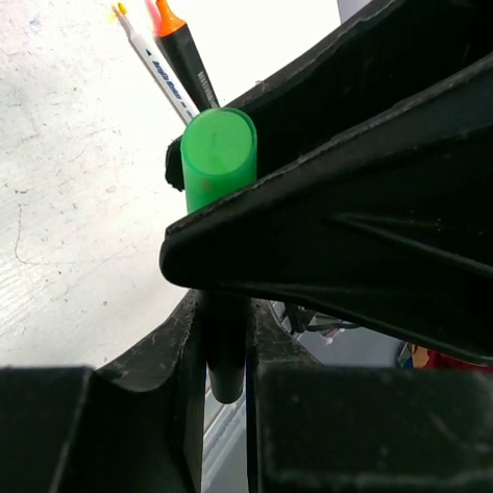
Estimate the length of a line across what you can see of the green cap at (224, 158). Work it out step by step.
Physical size ≈ 1.6 cm
Opposite edges: (181, 162), (257, 155)
Apparent size = √((257 - 181)² + (162 - 155)²) = 76 px
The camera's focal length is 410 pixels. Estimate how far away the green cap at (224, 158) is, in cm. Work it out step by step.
Depth = focal length × physical size / apparent size = 410 × 1.6 / 76 = 8.6 cm
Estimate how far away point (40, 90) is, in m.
0.232
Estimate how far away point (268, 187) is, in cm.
7.4
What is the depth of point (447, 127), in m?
0.061
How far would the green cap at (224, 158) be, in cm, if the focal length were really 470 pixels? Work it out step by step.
Depth = focal length × physical size / apparent size = 470 × 1.6 / 76 = 9.9 cm
